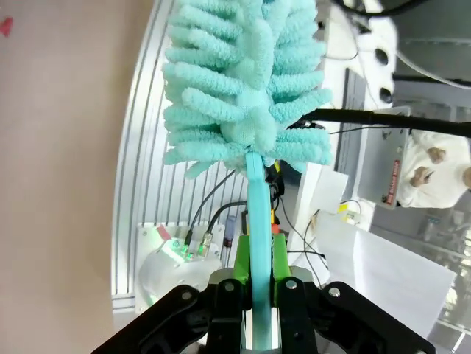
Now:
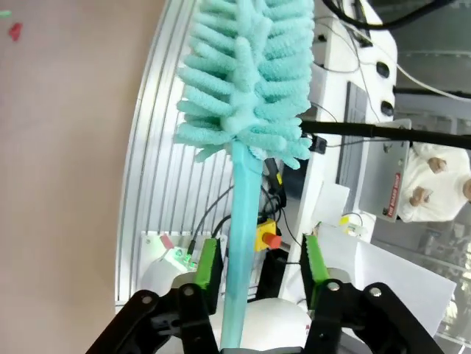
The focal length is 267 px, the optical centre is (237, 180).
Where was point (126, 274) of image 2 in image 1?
[123, 267]
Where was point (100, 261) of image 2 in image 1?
[96, 255]
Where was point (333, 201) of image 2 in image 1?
[332, 189]
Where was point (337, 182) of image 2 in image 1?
[336, 169]
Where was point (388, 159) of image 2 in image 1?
[387, 146]
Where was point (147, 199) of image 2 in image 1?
[143, 190]
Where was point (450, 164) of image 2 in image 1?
[449, 153]
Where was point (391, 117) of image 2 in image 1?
[389, 104]
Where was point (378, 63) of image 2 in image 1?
[377, 50]
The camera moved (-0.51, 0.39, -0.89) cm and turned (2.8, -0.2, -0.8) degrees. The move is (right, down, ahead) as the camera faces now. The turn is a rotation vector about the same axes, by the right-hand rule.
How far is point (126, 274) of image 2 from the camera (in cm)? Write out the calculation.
In image 1: (123, 267)
Lens distortion: too large to triangulate
Depth by eye ≈ 56.2 cm
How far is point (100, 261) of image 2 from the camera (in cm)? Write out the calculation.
In image 1: (96, 255)
Lens distortion: too large to triangulate
Depth by eye ≈ 38.9 cm
